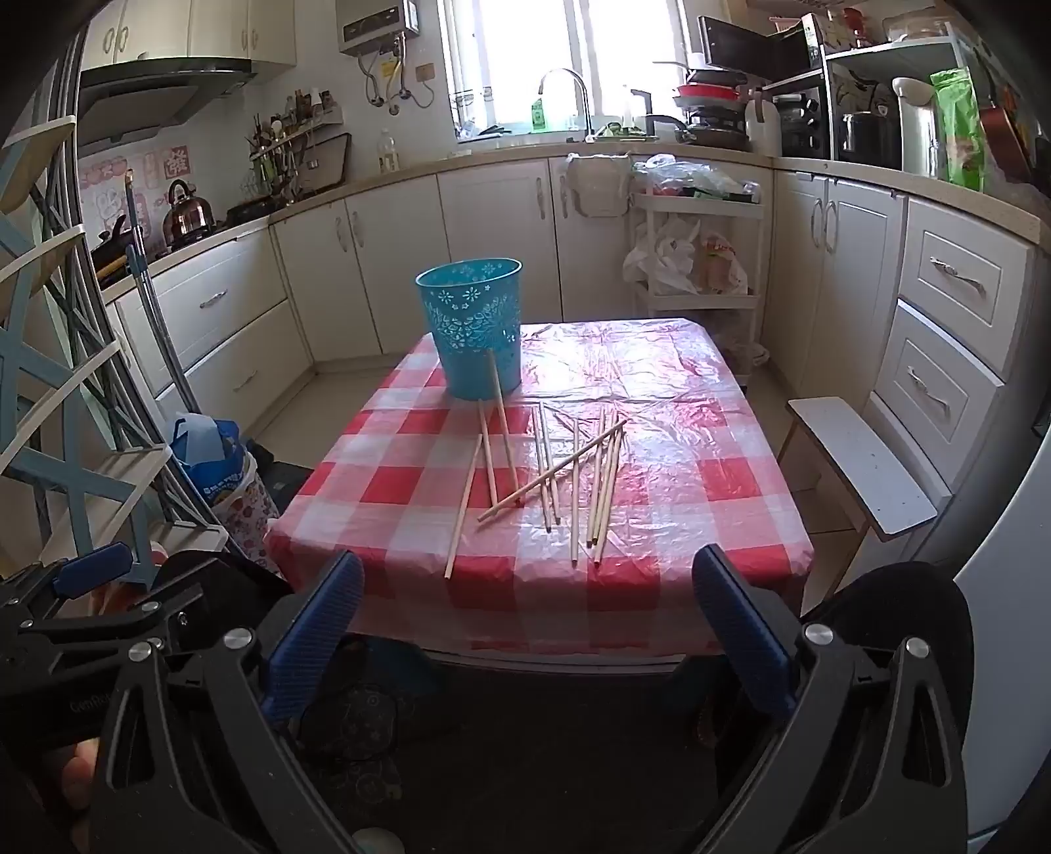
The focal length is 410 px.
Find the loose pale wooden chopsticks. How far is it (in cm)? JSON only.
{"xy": [555, 468], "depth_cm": 37.9}
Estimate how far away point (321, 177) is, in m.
1.418
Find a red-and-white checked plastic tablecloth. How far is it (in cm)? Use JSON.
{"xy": [657, 395], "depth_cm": 47.9}
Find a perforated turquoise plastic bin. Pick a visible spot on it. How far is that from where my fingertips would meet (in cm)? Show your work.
Where the fingertips would meet: pixel (531, 551), depth ≈ 12.9 cm
Perforated turquoise plastic bin: pixel (471, 329), depth ≈ 44.5 cm
Ahead = object depth − fingertip depth = 44.5 − 12.9 = 31.6 cm
Right of the fingertips ≈ -6.5 cm
Down from the fingertips ≈ -16.2 cm
Distance = √(ahead² + right² + down²) = √(31.6² + (-6.5)² + (-16.2)²) = 36.1 cm
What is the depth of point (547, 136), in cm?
139.8
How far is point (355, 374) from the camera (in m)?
1.598
